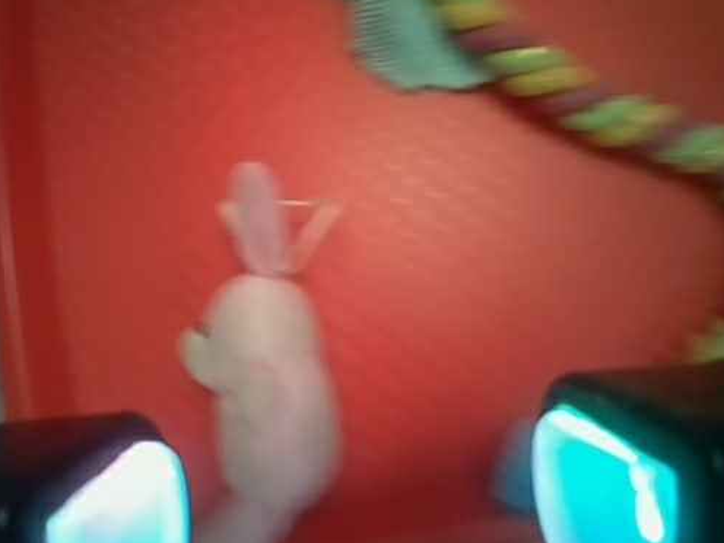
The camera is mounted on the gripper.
(1) What's the camera's distance to the point at <264, 386>?
Solution: 13.7 centimeters.
(2) Camera distance of the point at <372, 304>?
Solution: Depth: 16.3 centimeters.
(3) Which of these two is further from the camera: the point at <266, 332>, the point at <292, 149>?
Solution: The point at <292, 149>, I'd say.
(4) Depth estimate for the point at <443, 168>, please.
Solution: 16.5 centimeters, roughly.
(5) Looking at this photo, what's the depth of the point at <508, 175>?
Solution: 16.4 centimeters or so.
(6) How distant is the point at <266, 332> from the point at <508, 175>?
Solution: Roughly 9.6 centimeters in a straight line.
(7) Distance between the point at <443, 168> and the point at <264, 386> please
Solution: approx 9.2 centimeters
(8) camera to the point at <396, 218> distance pls
Solution: That's 16.5 centimeters.
